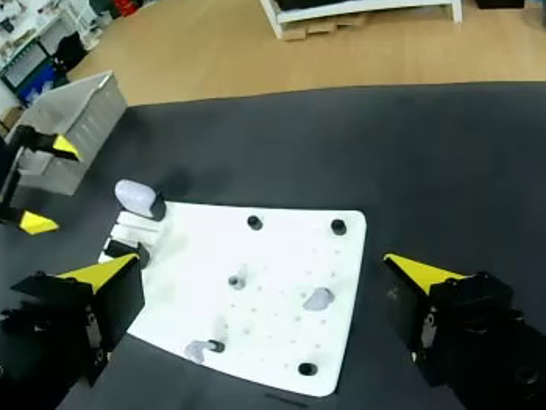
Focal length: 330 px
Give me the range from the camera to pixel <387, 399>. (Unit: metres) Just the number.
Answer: 0.201
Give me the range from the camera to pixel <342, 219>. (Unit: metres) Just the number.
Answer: 0.287
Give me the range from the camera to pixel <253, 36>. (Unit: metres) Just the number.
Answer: 2.075
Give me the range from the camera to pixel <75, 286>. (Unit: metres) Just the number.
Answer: 0.075
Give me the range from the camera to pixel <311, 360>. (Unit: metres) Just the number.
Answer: 0.233
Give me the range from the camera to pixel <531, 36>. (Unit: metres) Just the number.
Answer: 1.174
